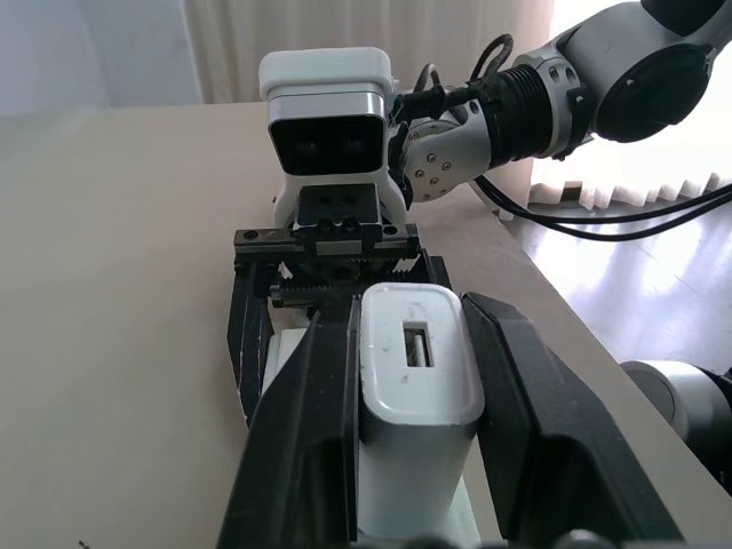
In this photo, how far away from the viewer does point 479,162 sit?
0.887 feet

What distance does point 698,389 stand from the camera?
0.322m

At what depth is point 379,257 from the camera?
19.7 cm

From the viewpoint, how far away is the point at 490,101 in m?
0.257

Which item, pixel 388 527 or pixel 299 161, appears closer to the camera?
pixel 388 527

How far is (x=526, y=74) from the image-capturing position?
0.254 metres

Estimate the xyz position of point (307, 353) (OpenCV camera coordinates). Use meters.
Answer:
(-0.010, 0.013, 0.077)

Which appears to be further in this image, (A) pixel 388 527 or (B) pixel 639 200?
(B) pixel 639 200

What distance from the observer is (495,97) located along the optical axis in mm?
257

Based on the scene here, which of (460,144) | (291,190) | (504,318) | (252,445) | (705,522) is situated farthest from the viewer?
(460,144)

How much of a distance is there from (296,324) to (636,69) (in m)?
0.215

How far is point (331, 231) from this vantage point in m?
0.183

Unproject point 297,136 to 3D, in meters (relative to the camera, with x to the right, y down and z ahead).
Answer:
(-0.025, -0.050, 0.161)

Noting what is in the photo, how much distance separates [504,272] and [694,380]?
0.607 feet

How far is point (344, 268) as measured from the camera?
0.199 m

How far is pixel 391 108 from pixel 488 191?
0.179 meters

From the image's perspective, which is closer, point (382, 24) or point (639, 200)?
point (382, 24)

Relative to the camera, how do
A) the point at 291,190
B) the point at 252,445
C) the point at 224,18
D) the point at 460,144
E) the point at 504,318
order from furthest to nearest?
the point at 224,18
the point at 460,144
the point at 291,190
the point at 504,318
the point at 252,445

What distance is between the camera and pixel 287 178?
0.192 metres

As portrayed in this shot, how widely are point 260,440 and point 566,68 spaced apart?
0.266m

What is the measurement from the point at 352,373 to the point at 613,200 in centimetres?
188.0

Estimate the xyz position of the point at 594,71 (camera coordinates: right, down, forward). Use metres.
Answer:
(0.124, -0.112, 0.243)

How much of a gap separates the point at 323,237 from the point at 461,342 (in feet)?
0.352
